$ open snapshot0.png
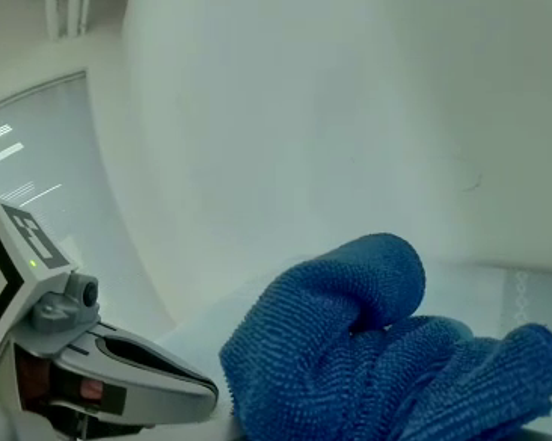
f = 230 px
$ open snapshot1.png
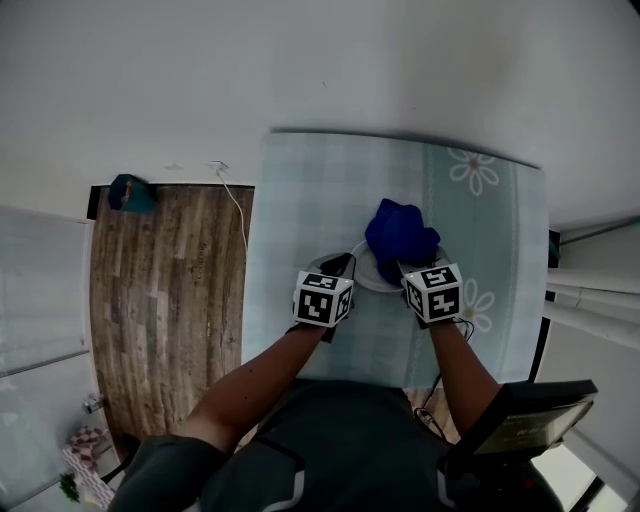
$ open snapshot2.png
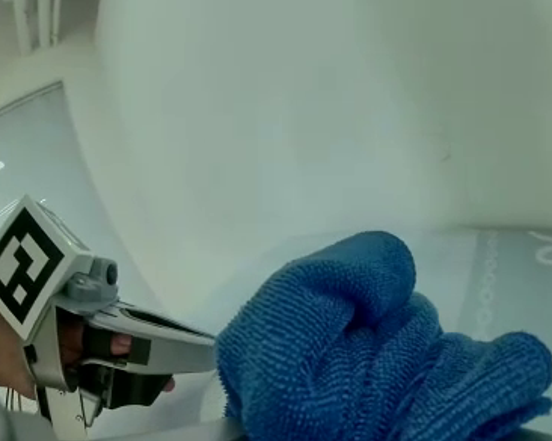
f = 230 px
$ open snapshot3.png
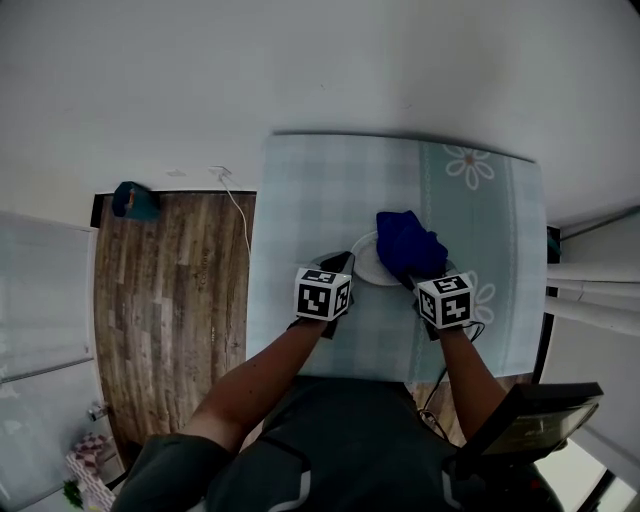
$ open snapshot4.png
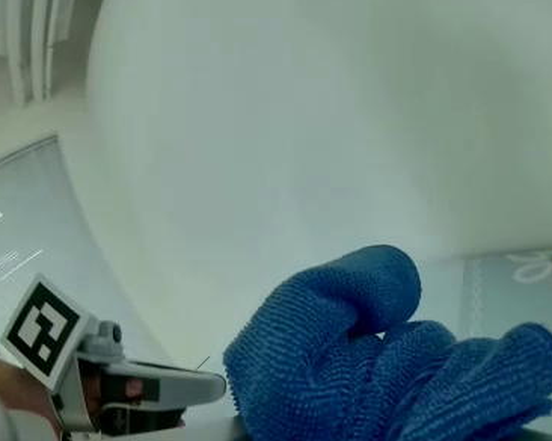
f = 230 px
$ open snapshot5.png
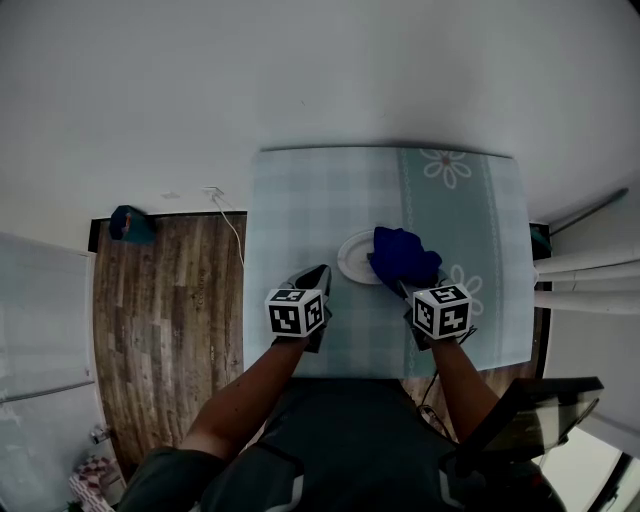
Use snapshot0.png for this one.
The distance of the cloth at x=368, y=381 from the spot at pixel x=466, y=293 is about 9.1 inches.
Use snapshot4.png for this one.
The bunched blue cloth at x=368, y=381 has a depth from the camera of 2.2 inches.
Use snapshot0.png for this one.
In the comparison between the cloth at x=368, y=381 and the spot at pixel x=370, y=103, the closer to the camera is the cloth at x=368, y=381.
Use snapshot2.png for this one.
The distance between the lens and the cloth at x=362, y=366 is 2.2 inches.
